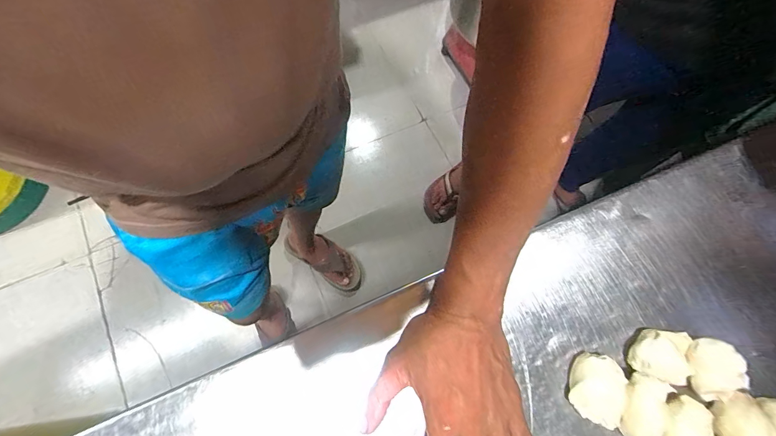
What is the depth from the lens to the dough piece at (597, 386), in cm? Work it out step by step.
Edge pixels: (597, 353), (597, 424)
True size across the view ≈ 6.1 cm
Apparent size = 424 - 353 = 71 px
Focal length ≈ 360 px
Depth = focal length * true size / apparent size = 360 * 6.1 / 71 = 30.9 cm
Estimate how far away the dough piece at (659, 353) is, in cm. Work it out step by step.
Edge pixels: (626, 357), (686, 357)
True size across the view ≈ 5.4 cm
Apparent size = 686 - 626 = 60 px
Depth = focal length * true size / apparent size = 360 * 5.4 / 60 = 32.4 cm
